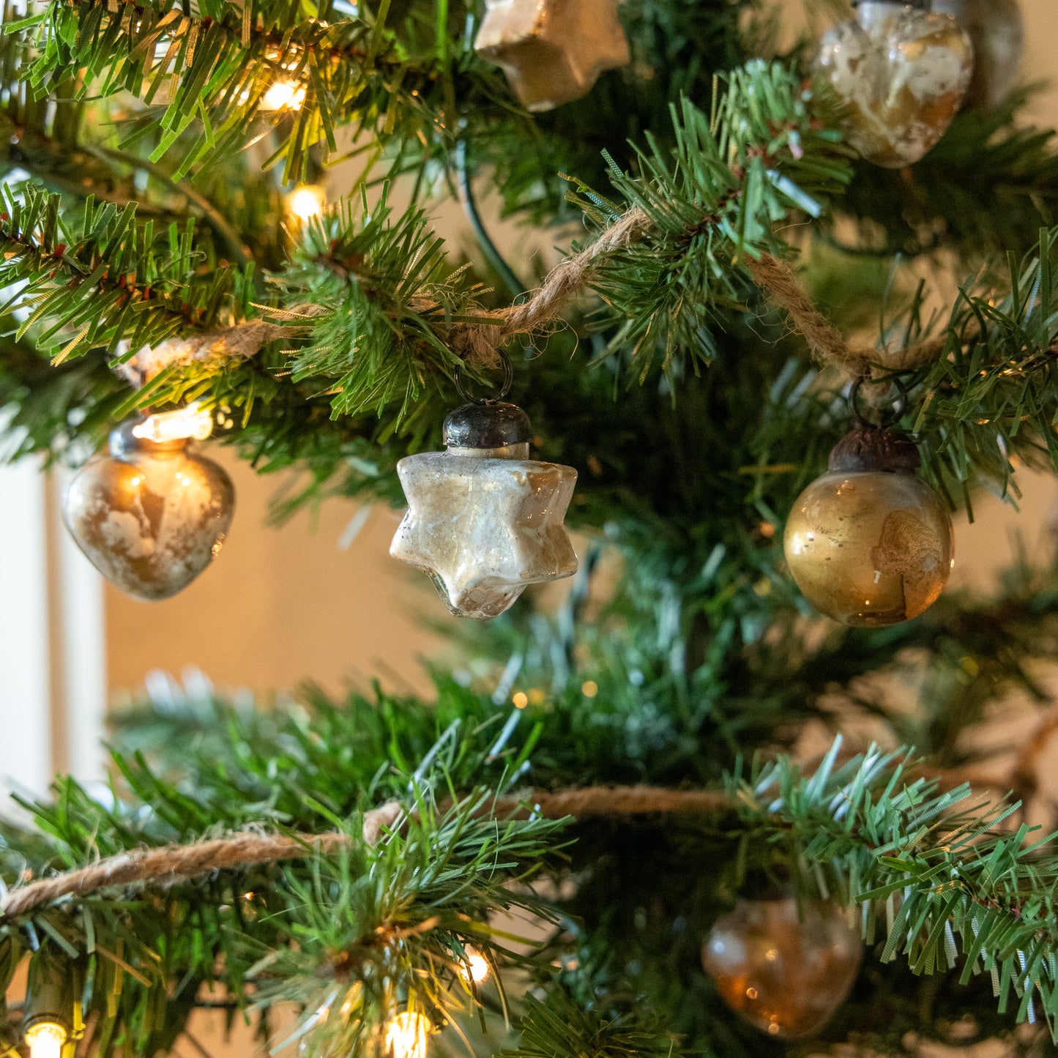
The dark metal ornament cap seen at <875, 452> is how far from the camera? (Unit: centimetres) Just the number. 30.8
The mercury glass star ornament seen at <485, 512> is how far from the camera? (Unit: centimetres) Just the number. 27.9
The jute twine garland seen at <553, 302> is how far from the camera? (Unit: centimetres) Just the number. 27.7
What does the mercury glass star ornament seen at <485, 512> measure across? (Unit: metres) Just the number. 0.038
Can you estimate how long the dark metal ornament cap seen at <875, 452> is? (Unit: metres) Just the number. 0.016
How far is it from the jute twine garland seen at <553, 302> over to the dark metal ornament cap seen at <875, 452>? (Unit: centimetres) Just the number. 7.4
